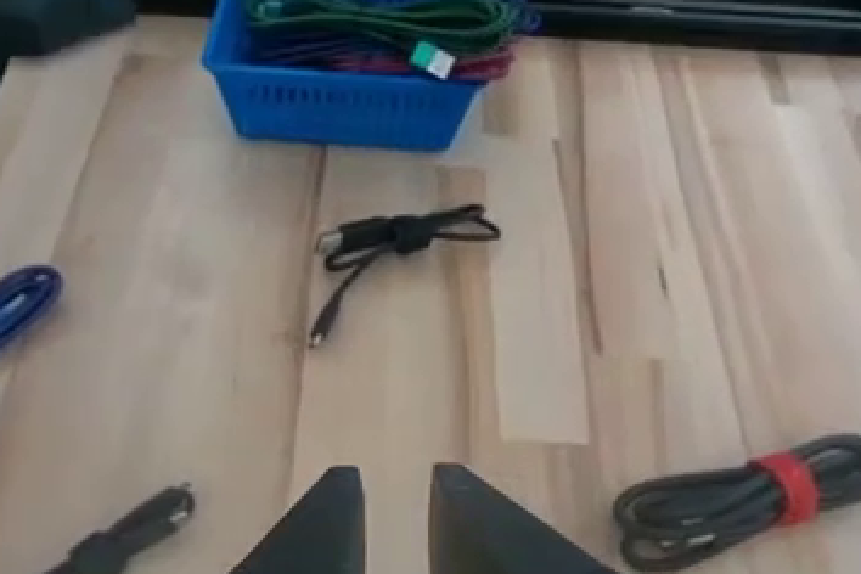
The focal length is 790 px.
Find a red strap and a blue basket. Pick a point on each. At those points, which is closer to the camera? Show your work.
Red strap: at (784, 465), depth ≈ 32.8 cm
Blue basket: at (293, 103), depth ≈ 43.6 cm
Depths: 32.8 < 43.6
Answer: red strap
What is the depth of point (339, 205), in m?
0.440
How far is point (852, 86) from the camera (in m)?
0.508
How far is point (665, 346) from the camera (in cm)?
39.2
